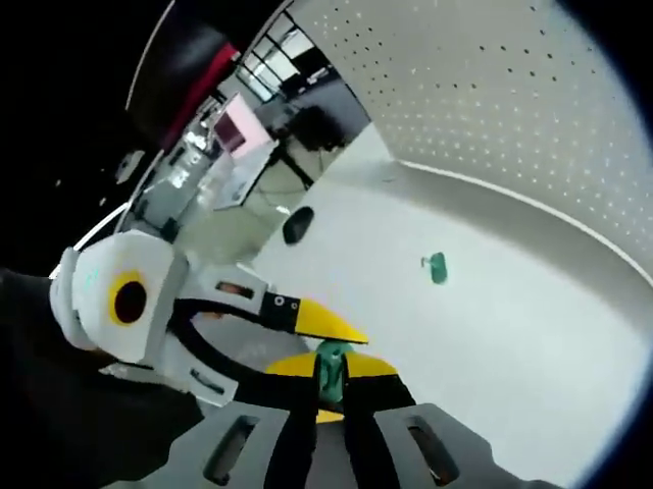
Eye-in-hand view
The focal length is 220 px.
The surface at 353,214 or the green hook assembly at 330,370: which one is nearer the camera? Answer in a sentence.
The closer one is the green hook assembly at 330,370.
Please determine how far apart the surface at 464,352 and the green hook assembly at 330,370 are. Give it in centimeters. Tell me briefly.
Roughly 18.4 cm.
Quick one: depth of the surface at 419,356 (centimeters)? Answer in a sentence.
I'd say 23.1 cm.
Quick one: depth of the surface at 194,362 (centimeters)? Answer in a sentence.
The camera is 10.3 cm from the surface at 194,362.
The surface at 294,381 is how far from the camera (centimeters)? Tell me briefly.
7.2 cm, roughly.
